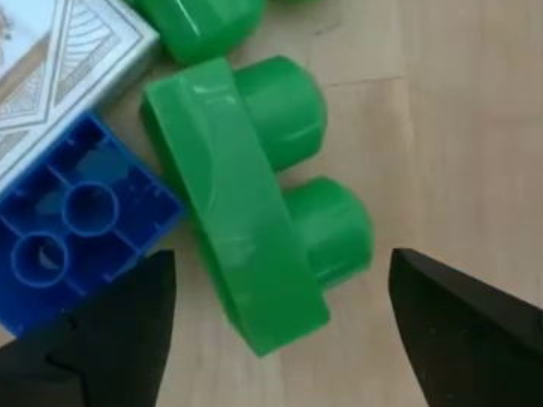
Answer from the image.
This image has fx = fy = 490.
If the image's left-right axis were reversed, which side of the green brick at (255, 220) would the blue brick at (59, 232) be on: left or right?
right
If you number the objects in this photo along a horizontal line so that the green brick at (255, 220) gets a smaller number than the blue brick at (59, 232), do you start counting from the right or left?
right
